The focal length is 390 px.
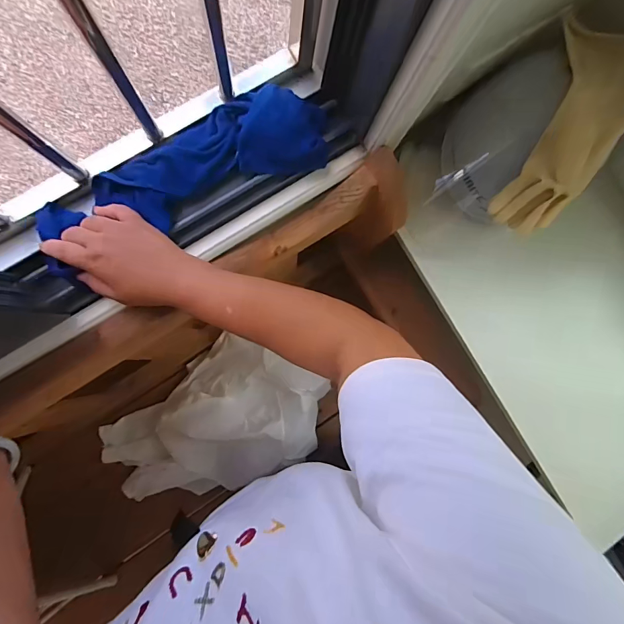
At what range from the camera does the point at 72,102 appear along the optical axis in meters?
1.483

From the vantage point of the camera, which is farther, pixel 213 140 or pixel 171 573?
pixel 213 140

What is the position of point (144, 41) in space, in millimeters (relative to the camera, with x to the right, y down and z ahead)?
(-604, -983, 1495)

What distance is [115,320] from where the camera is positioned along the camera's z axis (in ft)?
1.614

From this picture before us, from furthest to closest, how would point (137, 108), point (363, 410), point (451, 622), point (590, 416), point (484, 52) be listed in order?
point (590, 416)
point (484, 52)
point (137, 108)
point (363, 410)
point (451, 622)

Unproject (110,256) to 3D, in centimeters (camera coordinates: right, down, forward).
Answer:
(-20.8, -5.7, 41.8)

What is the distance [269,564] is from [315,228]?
0.417 m

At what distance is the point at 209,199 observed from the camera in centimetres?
50.4

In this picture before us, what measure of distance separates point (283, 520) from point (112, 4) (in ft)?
6.132

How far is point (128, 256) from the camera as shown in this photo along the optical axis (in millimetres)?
421

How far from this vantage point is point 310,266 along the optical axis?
87.7 centimetres

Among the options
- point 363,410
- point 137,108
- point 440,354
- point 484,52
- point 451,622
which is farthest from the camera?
point 440,354

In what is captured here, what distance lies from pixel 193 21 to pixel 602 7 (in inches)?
56.59

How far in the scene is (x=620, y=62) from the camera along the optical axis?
50.4 centimetres

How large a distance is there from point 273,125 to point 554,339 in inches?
29.37

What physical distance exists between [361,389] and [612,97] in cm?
50.2

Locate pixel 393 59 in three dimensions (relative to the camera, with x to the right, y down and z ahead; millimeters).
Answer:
(80, -240, 376)

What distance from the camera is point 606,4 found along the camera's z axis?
53.7 centimetres

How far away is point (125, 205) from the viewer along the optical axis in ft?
1.530

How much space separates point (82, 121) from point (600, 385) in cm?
180.6

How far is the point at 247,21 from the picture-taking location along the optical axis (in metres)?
1.551

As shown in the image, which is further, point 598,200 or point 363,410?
point 598,200

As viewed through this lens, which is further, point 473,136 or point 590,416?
point 590,416
